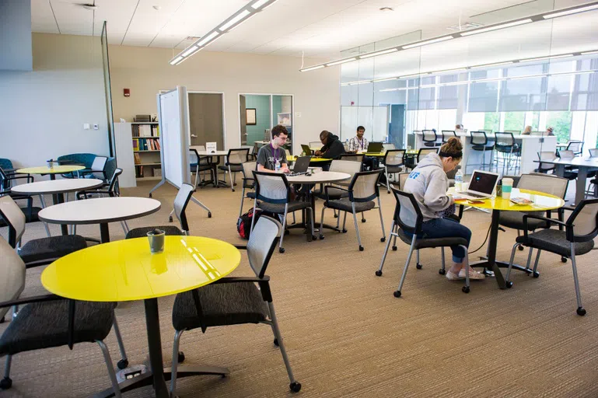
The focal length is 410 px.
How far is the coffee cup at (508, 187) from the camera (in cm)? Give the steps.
Opposite edges: (507, 177), (506, 199)
True size: about 19.1 cm
Apparent size = sqrt((507 - 506)^2 + (199 - 177)^2) = 22 px
Distance = focal length * true size / apparent size = 410 * 19.1 / 22 = 356.0 cm
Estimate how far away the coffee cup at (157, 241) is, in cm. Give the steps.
Opposite edges: (156, 228), (156, 253)
True size: about 12.9 cm
Apparent size = 253 - 228 = 25 px
Distance = focal length * true size / apparent size = 410 * 12.9 / 25 = 211.6 cm
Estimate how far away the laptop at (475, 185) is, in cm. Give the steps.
Opposite edges: (456, 191), (494, 190)
True size: about 34.7 cm
Apparent size = sqrt((494 - 456)^2 + (191 - 190)^2) = 38 px
Distance = focal length * true size / apparent size = 410 * 34.7 / 38 = 374.4 cm
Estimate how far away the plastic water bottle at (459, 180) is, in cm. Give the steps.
Opposite edges: (459, 168), (457, 192)
True size: about 24.2 cm
Apparent size = sqrt((459 - 457)^2 + (192 - 168)^2) = 24 px
Distance = focal length * true size / apparent size = 410 * 24.2 / 24 = 413.4 cm
